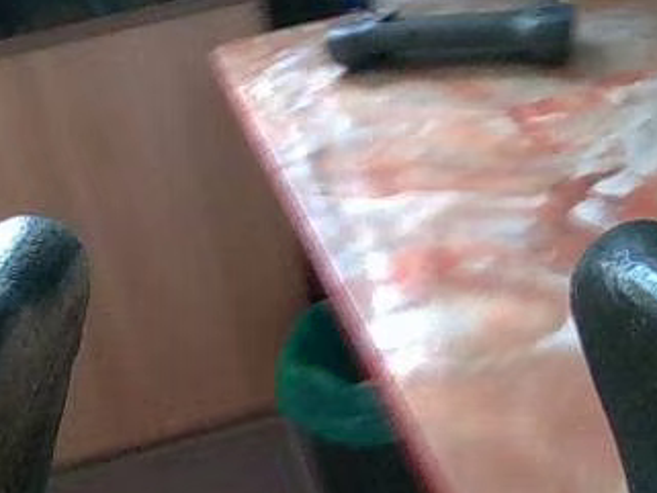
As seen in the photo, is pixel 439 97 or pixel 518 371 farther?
pixel 439 97

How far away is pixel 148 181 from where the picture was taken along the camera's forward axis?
93.1 centimetres

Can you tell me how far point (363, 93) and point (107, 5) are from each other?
1.442 ft

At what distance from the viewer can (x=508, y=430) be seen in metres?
0.247

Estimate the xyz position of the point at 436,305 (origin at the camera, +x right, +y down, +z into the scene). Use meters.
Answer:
(0.039, 0.022, 0.309)

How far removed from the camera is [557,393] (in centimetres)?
25.8

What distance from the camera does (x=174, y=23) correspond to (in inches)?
34.15

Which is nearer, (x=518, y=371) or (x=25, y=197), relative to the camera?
(x=518, y=371)

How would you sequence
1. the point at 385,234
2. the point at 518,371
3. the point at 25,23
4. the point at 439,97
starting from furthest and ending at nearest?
the point at 25,23, the point at 439,97, the point at 385,234, the point at 518,371

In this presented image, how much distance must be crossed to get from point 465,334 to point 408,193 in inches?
4.47

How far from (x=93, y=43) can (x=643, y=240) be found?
840mm

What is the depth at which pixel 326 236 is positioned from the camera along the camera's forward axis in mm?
369

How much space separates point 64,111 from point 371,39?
1.478 ft

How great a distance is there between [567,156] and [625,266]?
31.9 cm

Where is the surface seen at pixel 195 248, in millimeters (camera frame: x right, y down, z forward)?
(-158, 2, 980)

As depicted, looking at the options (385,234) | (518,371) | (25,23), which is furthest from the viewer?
(25,23)

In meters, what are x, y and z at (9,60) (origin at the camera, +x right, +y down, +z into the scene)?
(-0.333, -0.194, 0.847)

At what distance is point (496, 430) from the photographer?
9.73 inches

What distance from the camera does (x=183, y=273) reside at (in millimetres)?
990

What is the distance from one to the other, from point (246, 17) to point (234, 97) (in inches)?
13.46

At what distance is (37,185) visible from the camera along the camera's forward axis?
2.974ft

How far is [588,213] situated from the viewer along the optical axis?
35.1cm
